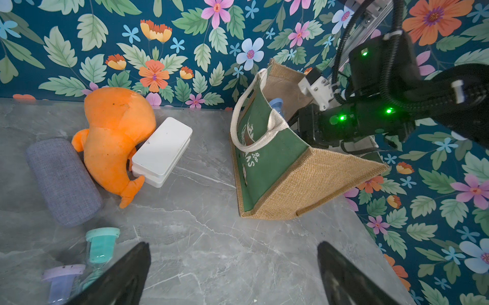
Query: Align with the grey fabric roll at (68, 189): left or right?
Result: Left, as far as I can tell.
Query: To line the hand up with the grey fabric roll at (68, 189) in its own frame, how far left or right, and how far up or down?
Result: Go 10.2 inches to the left and 3.1 inches down.
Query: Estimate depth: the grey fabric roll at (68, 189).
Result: Somewhere near 10.4 inches.
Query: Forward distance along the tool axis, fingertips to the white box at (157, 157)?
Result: Looks like 9.3 inches.
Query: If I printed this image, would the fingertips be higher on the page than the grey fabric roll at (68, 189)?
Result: No.
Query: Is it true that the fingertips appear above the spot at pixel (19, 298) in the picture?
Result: Yes.
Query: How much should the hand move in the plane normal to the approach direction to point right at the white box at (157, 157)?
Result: The sideways and vertical offset from the gripper's axis to the white box at (157, 157) is 6.1 inches to the left and 2.8 inches down.
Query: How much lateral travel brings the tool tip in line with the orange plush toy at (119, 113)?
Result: Something like 8.4 inches to the left.
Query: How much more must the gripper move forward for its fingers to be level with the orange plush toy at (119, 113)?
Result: 9.9 inches ahead.
